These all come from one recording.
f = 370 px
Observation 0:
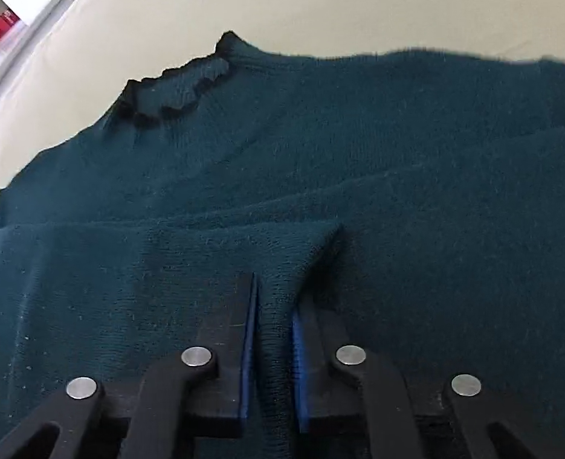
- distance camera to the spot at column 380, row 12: 16.0 cm
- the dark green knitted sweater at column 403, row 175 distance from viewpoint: 12.2 cm
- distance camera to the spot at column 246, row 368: 7.6 cm
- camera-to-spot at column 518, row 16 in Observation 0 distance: 12.4 cm
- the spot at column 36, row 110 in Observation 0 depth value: 31.3 cm
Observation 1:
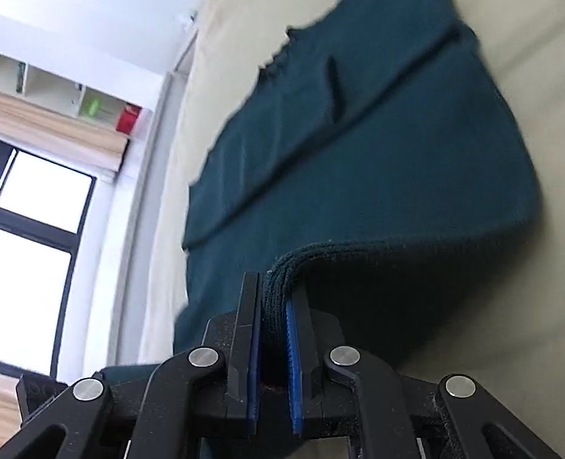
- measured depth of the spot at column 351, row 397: 7.1 cm
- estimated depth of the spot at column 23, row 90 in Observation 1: 182.7 cm
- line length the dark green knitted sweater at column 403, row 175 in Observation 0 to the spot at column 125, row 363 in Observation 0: 12.4 cm
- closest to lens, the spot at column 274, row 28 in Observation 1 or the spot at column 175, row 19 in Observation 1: The spot at column 274, row 28 in Observation 1
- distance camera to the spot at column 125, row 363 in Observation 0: 13.1 cm
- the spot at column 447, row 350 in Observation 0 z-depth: 9.3 cm
